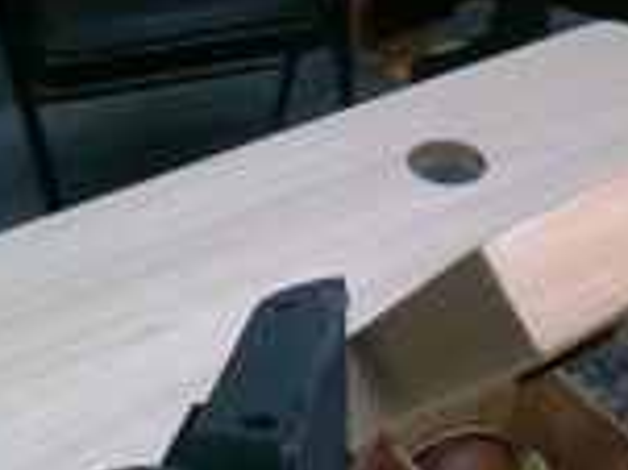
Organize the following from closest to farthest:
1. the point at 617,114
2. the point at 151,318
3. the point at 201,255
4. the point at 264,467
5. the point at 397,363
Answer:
the point at 264,467 → the point at 397,363 → the point at 151,318 → the point at 201,255 → the point at 617,114

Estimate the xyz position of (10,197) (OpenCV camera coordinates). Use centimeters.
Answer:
(-50.1, -5.9, 159.6)

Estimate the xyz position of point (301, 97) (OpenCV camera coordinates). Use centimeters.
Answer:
(-1.8, -26.4, 180.4)

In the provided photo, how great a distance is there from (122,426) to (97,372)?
36mm

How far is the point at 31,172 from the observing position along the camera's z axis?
165.4 centimetres

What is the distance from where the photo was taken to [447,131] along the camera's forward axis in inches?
23.18

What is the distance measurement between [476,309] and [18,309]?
410 mm

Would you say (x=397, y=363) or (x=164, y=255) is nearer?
(x=397, y=363)

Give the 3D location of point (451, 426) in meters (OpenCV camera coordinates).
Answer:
(0.050, 0.070, 0.323)

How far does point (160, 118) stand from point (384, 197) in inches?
51.53

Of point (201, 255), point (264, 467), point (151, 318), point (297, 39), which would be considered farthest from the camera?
point (297, 39)

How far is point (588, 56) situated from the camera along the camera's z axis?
66.9 centimetres

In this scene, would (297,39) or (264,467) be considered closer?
(264,467)

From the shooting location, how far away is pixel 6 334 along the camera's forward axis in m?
0.45

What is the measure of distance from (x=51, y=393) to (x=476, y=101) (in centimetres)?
34.2

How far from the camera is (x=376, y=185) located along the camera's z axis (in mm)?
543

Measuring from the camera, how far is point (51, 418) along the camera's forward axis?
408 millimetres

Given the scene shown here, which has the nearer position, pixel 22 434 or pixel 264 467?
pixel 264 467

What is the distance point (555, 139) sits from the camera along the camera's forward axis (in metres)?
0.58

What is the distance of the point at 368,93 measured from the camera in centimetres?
179.4

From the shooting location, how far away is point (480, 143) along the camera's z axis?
577 millimetres

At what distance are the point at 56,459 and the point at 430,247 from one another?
0.22 meters

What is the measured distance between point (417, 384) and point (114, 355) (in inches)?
14.03
